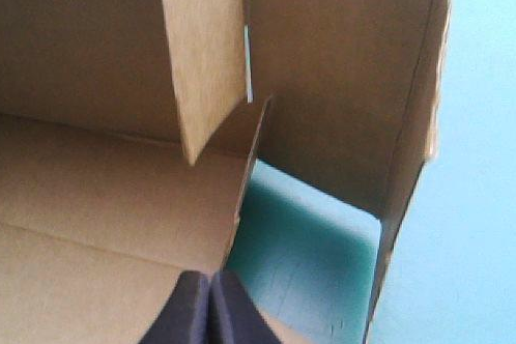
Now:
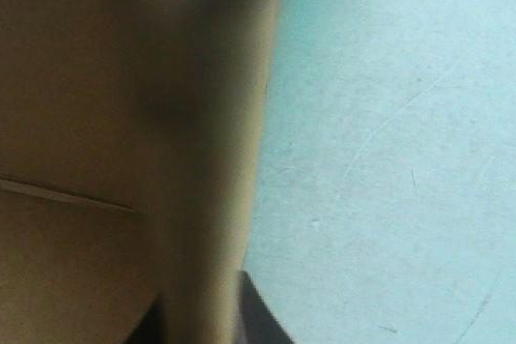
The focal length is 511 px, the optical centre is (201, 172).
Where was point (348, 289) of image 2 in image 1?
[276, 185]
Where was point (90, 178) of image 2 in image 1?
[138, 155]
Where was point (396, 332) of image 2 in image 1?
[301, 198]
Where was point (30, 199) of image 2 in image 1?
[109, 171]
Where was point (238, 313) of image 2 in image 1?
on the gripper
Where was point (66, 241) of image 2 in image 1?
[132, 186]
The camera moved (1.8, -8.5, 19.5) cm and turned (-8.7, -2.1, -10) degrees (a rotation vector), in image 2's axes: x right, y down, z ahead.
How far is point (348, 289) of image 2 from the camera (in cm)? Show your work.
In image 1: (276, 185)
Lens distortion: small
Without the rotation = (276, 185) rotated by (8.7, 2.1, 10) degrees = (299, 122)
Parallax in y = 122 − 289 = -167 px
Pixels from centre = 122 − 172 = -50 px
Depth = (focal length × move down − pixels from centre × move ahead) / parallax = (511 × (-8.5) − (-50) × 19.5) / (-167) = (-4343.5 − (-975)) / (-167) = -3368.5 / (-167) = 20.2 cm
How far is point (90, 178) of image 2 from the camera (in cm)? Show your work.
In image 1: (138, 155)
Lens distortion: small
Without the rotation = (138, 155) rotated by (8.7, 2.1, 10) degrees = (167, 68)
Parallax in y = 68 − 178 = -110 px
Pixels from centre = 68 − 172 = -104 px
Depth = (focal length × move down − pixels from centre × move ahead) / parallax = (511 × (-8.5) − (-104) × 19.5) / (-110) = (-4343.5 − (-2028)) / (-110) = -2315.5 / (-110) = 21.1 cm
